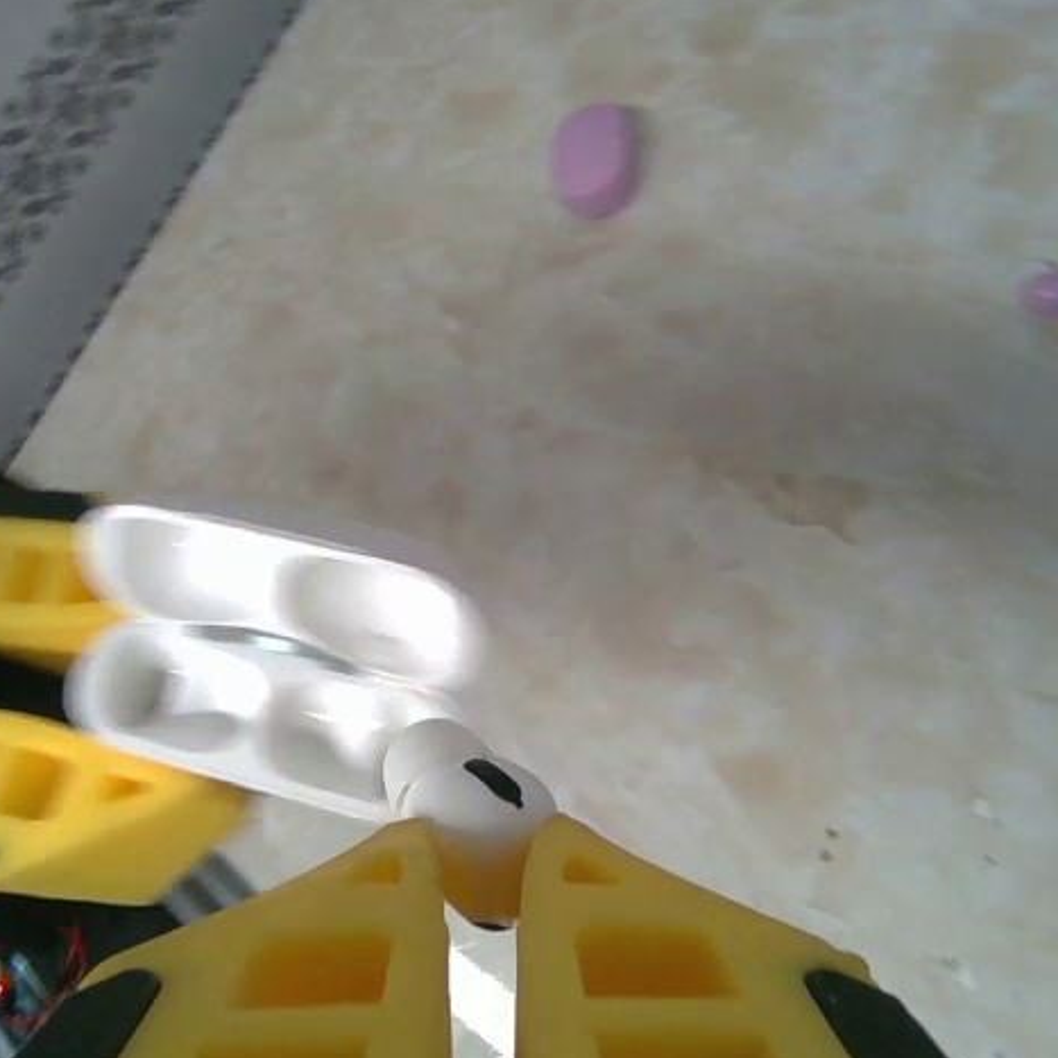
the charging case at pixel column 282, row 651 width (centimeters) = 5.3
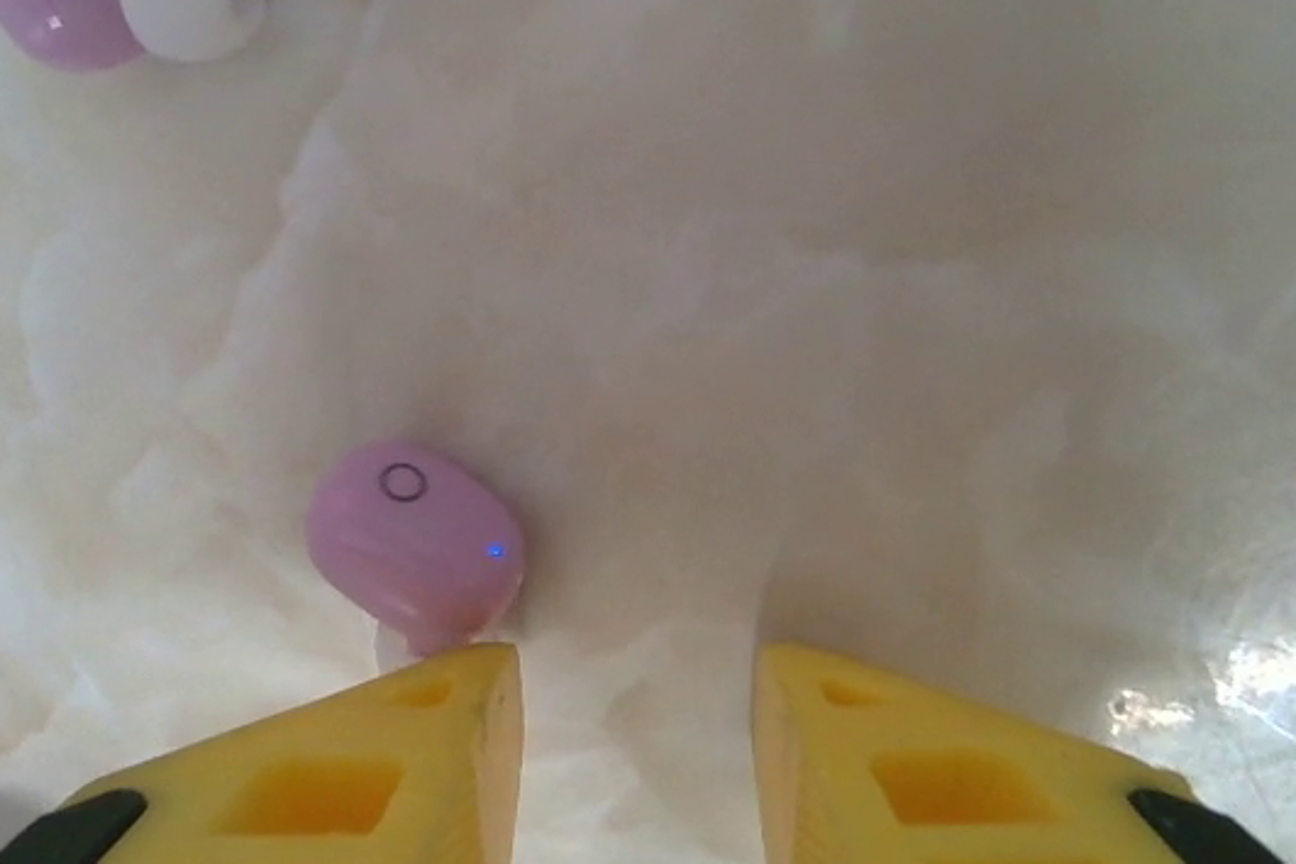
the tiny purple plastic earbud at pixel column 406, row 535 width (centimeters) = 2.3
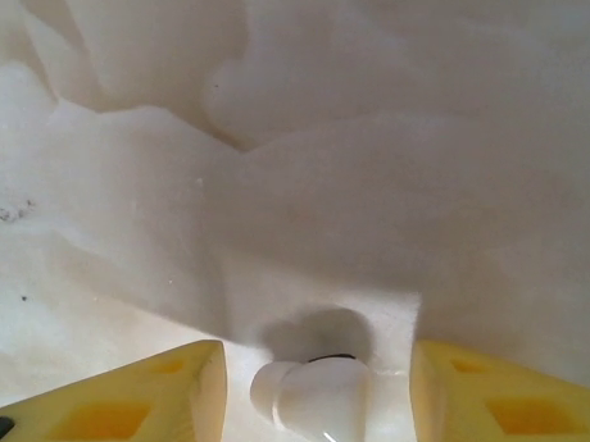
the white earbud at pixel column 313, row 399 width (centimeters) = 2.0
